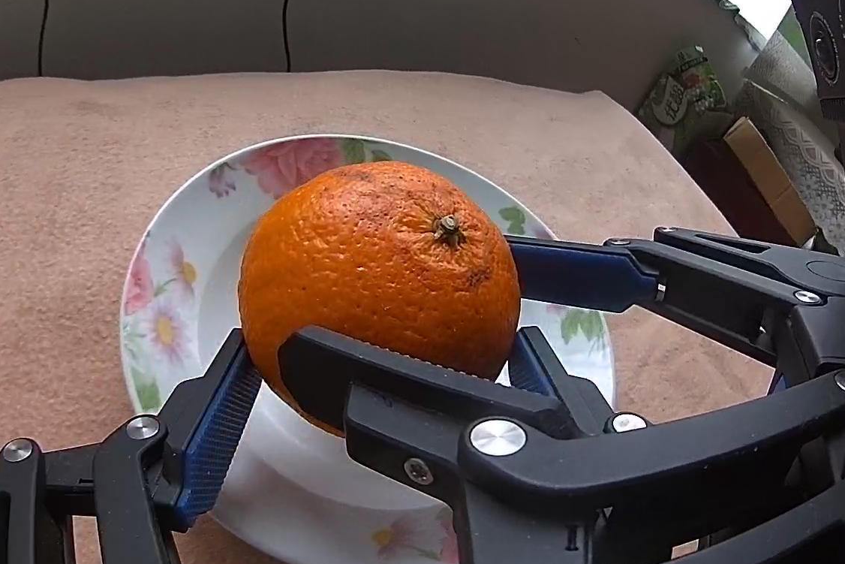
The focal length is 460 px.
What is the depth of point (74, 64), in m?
0.33
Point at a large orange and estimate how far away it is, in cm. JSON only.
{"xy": [384, 255], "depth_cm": 9.3}
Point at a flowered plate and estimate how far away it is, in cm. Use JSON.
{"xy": [309, 506], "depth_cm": 10.8}
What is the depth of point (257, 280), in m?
0.10
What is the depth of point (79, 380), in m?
0.13
